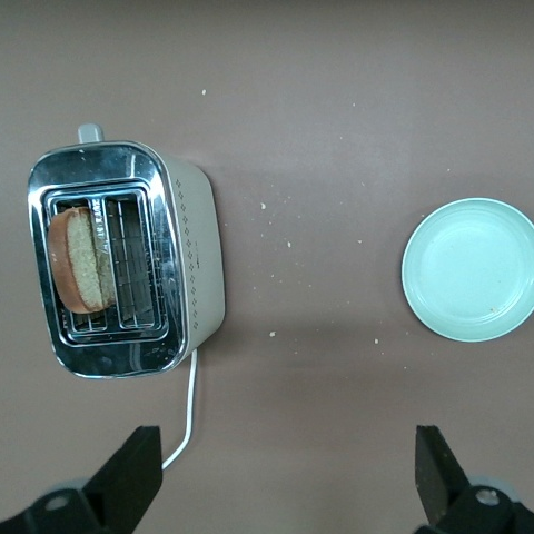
70 cm forward along the gripper axis — would that still leave it short of the cream toaster @ x=126, y=259?
=> no
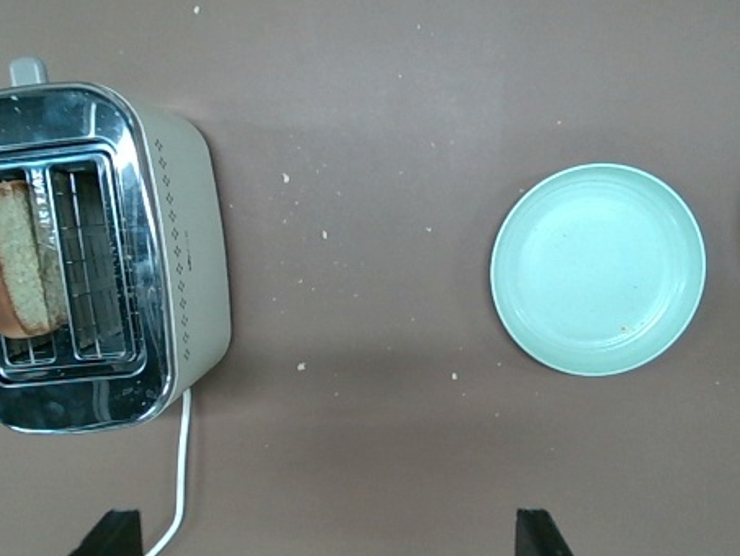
49 cm forward along the gripper axis — would that still leave it short of the toaster @ x=84, y=255?
=> no
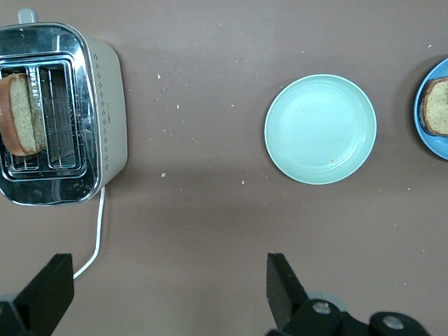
60 cm forward along the gripper axis — would that still leave it short of the toaster @ x=54, y=110?
=> no
